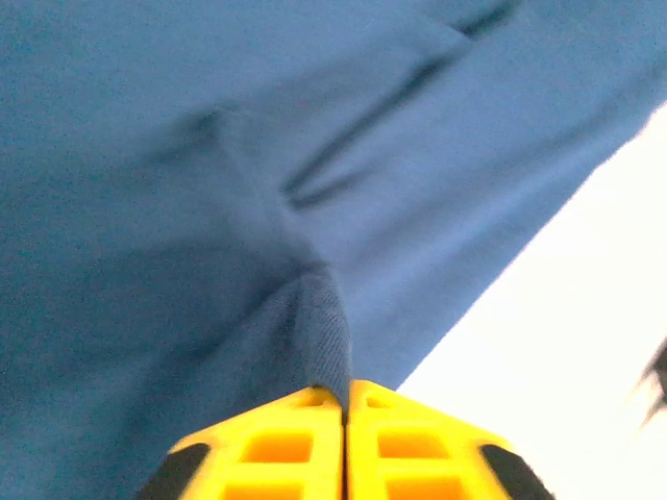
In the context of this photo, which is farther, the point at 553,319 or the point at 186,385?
the point at 553,319

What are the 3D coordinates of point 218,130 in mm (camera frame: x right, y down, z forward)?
(-42, -41, 141)

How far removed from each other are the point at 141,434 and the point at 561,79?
0.259 meters

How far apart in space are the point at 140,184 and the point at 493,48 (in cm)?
17.3

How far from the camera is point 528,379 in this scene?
22.4cm

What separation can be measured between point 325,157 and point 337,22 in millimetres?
51

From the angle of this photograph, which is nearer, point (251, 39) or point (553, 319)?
point (251, 39)

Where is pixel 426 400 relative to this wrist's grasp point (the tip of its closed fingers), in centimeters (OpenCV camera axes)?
(4.0, 3.6, 9.9)

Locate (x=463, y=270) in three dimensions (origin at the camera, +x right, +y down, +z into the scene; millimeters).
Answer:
(60, 9, 196)

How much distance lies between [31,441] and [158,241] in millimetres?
69

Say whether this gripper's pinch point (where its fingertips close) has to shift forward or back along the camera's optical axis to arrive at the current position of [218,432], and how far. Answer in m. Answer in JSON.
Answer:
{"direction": "back", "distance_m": 0.025}

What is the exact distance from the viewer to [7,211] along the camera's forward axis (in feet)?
0.382

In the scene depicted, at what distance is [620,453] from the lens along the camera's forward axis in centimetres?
26.2

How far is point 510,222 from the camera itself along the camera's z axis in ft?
0.686

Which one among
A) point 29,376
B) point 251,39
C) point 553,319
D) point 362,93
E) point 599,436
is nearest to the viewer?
point 29,376

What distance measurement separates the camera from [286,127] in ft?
0.502

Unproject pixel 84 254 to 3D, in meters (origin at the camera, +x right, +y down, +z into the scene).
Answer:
(-0.077, 0.001, 0.124)

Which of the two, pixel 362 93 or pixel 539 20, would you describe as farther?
pixel 539 20

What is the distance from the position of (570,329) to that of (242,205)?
204 millimetres

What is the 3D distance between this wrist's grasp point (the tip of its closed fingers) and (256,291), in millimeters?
62

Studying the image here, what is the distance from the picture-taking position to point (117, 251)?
12.7 centimetres

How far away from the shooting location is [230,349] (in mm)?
135

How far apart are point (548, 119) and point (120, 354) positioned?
0.230 metres

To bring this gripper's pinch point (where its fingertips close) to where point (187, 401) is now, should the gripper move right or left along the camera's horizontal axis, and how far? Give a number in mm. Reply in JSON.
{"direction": "left", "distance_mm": 50}

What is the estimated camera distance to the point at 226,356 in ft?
0.439

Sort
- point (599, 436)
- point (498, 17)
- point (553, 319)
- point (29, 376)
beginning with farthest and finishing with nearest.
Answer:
1. point (599, 436)
2. point (553, 319)
3. point (498, 17)
4. point (29, 376)

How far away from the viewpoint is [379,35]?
0.163 m
